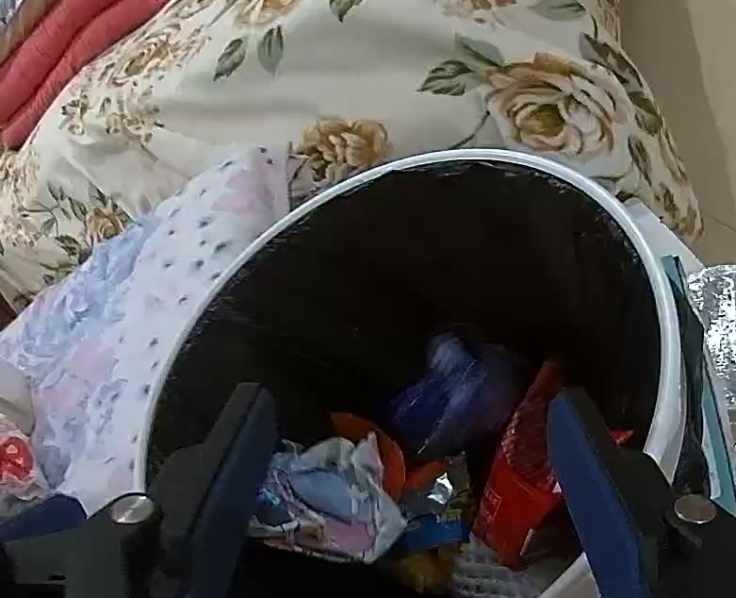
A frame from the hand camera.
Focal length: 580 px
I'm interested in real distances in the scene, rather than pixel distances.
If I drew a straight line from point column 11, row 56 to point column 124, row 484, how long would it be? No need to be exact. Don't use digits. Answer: Fifty inches.
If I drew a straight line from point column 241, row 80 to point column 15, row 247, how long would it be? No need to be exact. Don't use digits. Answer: Thirty-two inches.
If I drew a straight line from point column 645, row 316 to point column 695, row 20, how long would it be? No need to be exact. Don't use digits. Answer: Forty-four inches.
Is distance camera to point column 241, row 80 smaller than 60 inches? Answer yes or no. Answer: Yes.
